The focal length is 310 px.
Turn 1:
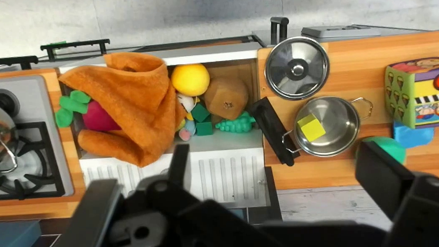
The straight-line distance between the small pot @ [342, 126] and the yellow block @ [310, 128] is 6.3 cm.
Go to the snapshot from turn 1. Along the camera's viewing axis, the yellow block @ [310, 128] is 48.8 cm out.
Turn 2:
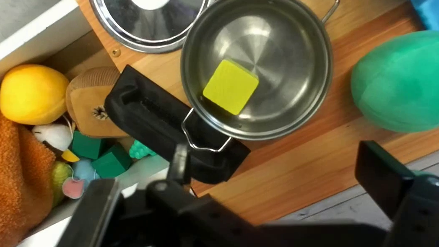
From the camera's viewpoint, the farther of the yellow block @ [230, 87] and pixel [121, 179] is pixel [121, 179].
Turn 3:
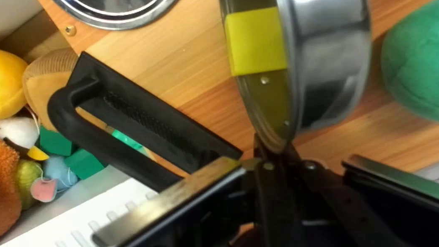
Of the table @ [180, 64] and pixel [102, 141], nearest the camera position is pixel [102, 141].
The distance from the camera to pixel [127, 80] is 20.1 cm.
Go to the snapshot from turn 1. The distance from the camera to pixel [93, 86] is 47.0 cm.
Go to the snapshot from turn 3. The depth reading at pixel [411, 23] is 15.5 cm.
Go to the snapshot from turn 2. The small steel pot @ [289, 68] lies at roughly 24.4 cm from the camera.
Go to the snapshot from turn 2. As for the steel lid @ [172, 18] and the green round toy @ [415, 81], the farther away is the steel lid.
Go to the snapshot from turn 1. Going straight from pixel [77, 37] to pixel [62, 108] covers 66.4 cm.
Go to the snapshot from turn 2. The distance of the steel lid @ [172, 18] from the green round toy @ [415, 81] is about 17.9 cm.
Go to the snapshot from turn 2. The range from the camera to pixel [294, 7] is 21.6 cm.
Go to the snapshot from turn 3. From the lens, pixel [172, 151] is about 20.6 cm away.
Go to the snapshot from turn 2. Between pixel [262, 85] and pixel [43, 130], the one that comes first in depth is pixel [262, 85].
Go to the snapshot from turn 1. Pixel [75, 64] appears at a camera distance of 50.5 cm.
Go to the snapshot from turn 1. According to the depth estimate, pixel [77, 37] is 107.9 cm from the camera.
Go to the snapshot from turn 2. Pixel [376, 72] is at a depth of 20.2 cm.
